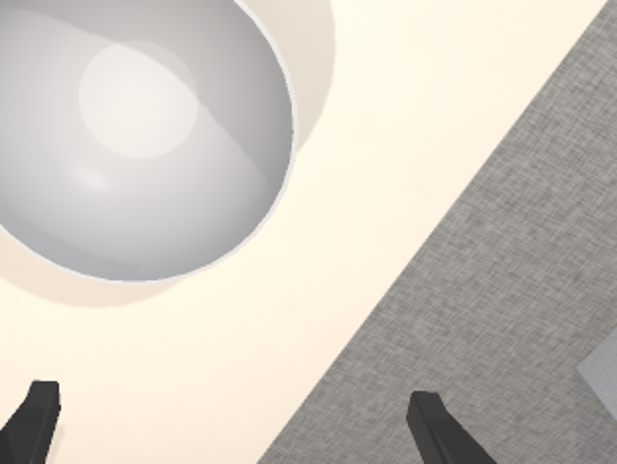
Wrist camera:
The bowl at (121, 115) lies at roughly 38.2 cm from the camera.
The 3D distance between the surface at (64, 26) and the bowl at (121, 115) comes to 6.8 cm.
The z-distance from the camera to the surface at (460, 330) is 171.0 cm.
From the camera's viewpoint, the farther of the surface at (545, 299) and the surface at (598, 58) is the surface at (545, 299).
The surface at (64, 26) sits 33.9 cm from the camera.
